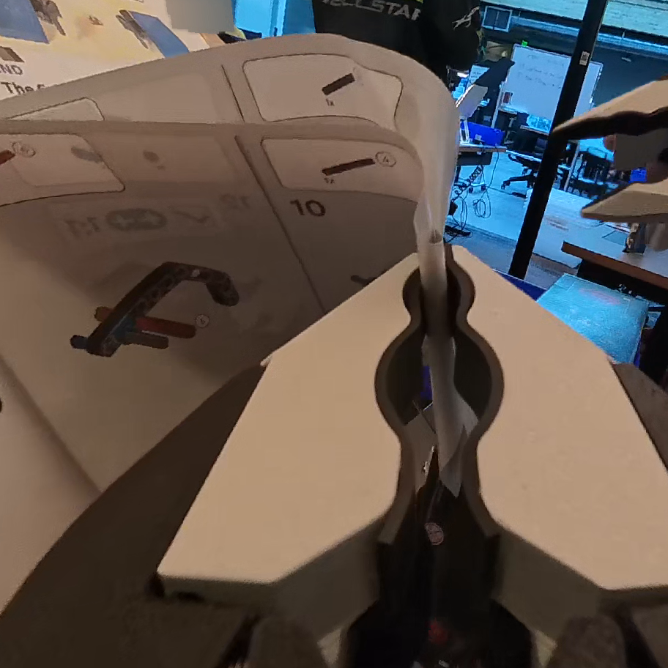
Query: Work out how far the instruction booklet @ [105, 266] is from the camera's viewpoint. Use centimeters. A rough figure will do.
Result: 17 cm
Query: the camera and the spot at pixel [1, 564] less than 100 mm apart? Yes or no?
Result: no
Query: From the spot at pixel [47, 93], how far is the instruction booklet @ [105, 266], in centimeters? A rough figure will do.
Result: 4 cm
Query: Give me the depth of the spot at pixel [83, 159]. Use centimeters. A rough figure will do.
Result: 15 cm
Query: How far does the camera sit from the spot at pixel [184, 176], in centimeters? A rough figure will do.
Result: 15 cm
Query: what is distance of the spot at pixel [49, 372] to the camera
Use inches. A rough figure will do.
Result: 7 in
